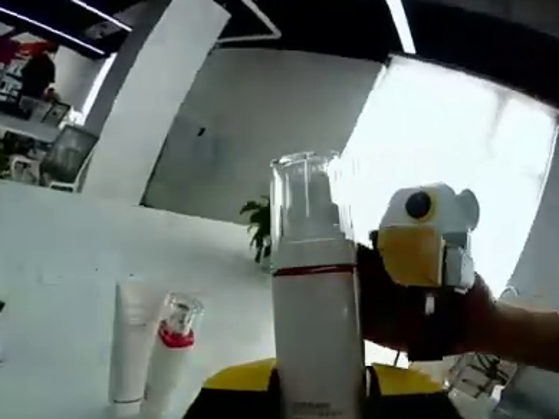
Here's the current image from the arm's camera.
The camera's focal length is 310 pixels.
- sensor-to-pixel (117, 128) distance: 2.51 m
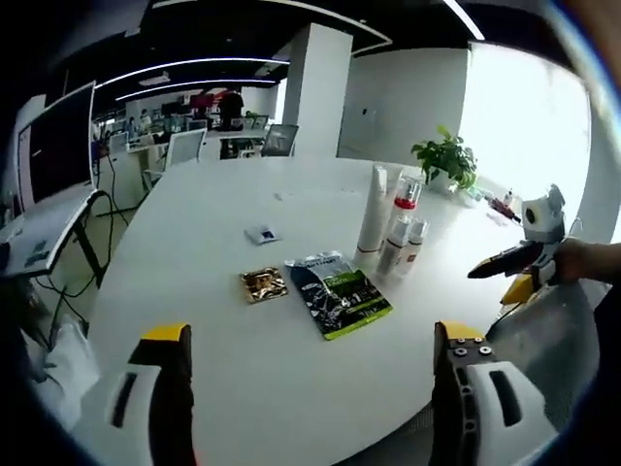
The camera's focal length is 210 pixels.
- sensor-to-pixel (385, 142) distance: 2.85 m
